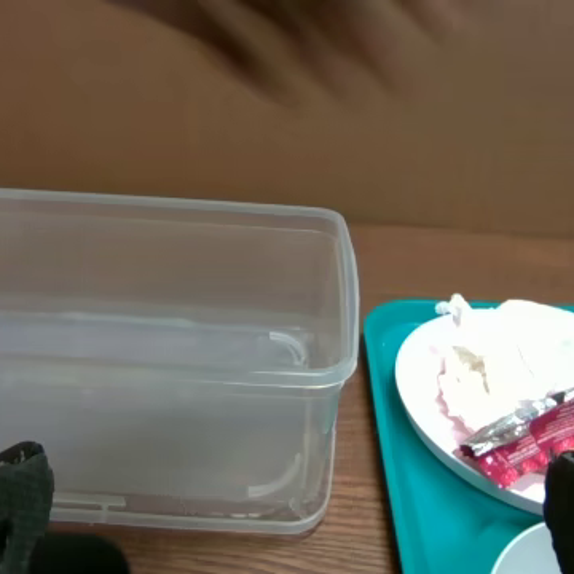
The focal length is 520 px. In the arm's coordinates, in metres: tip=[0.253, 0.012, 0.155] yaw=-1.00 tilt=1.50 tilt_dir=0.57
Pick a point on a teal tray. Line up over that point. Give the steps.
Teal tray: pixel (456, 526)
Where the gripper would land: below the image
Error right in the image: about 0.093 m
Error up in the image: about 0.106 m
Image right, in the arm's axes = (cos(yaw), sin(yaw)) = (cos(-1.00), sin(-1.00)) = (0.540, -0.841)
Image up, in the arm's axes = (-sin(yaw), cos(yaw)) = (0.841, 0.540)
Move = error right * image right + error up * image up = 0.093 * (0.540, -0.841) + 0.106 * (0.841, 0.540) = (0.139, -0.021) m
Target = tip + move = (0.253, 0.012) + (0.139, -0.021) = (0.392, -0.009) m
Distance to move = sqrt(0.139^2 + (-0.021)^2) = 0.141 m
Already lined up (within 0.02 m)? 0.141 >= 0.02, so no
